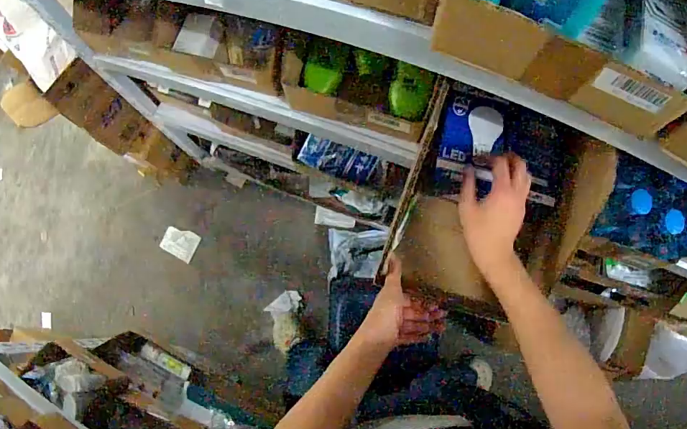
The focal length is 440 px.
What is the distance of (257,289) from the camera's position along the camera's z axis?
1.384m

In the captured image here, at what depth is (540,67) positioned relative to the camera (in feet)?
0.964

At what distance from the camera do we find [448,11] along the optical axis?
0.934ft

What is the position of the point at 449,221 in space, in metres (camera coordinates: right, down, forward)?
(0.129, 0.008, 0.529)

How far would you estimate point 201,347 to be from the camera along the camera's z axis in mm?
1322

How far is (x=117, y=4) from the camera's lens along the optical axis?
2.013 feet

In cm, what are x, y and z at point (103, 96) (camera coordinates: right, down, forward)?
(-59.3, -28.4, 94.1)

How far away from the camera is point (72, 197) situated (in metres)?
1.498

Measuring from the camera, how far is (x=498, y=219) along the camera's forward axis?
43.2 cm

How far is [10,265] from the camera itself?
1.460m

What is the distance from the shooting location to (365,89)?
2.019 ft

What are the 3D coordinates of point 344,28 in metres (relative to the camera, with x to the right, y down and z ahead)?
(-0.003, -0.164, 0.366)
